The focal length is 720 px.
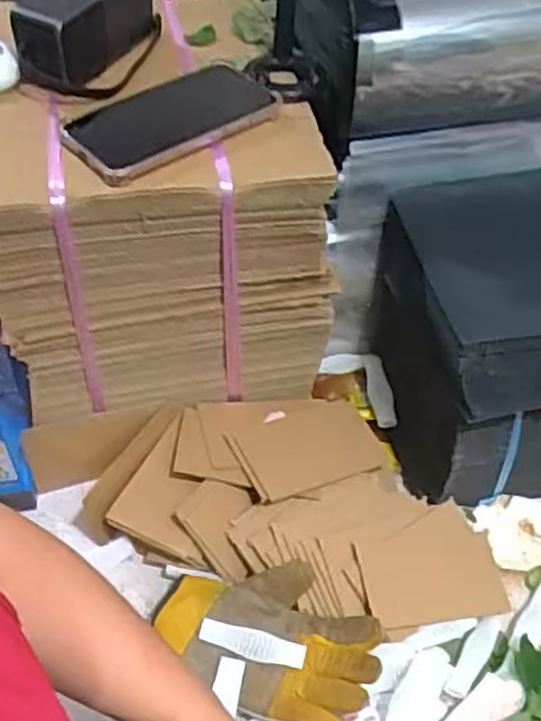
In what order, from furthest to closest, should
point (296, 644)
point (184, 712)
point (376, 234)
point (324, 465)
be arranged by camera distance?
point (376, 234)
point (324, 465)
point (296, 644)
point (184, 712)

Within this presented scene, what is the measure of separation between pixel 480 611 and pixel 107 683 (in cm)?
36.9

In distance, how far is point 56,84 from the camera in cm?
64.1

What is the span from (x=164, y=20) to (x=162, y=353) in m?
0.292

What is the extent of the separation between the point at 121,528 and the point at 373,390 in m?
0.340

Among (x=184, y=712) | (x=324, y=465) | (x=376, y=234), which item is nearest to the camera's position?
(x=184, y=712)

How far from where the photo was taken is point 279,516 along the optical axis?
2.145ft

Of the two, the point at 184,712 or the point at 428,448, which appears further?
the point at 428,448

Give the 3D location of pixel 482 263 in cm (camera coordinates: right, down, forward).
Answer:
(18.9, -7.8, 68.5)

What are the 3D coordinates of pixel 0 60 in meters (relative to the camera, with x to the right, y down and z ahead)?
(-0.221, -0.233, 0.648)

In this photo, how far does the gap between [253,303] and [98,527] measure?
0.256m

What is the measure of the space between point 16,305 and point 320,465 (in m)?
0.312

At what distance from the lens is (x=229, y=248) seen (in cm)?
63.0

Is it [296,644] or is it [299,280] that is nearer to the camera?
[296,644]

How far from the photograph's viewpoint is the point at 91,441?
27.03 inches

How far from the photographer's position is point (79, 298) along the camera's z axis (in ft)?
2.031

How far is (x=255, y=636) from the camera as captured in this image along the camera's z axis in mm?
576

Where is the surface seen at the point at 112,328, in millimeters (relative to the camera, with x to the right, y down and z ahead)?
(-140, -22, 650)

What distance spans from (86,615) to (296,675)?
0.216m

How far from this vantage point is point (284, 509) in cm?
66.2

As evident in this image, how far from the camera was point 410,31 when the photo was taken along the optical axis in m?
0.650

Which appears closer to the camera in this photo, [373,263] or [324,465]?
[324,465]

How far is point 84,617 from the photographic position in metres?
0.424
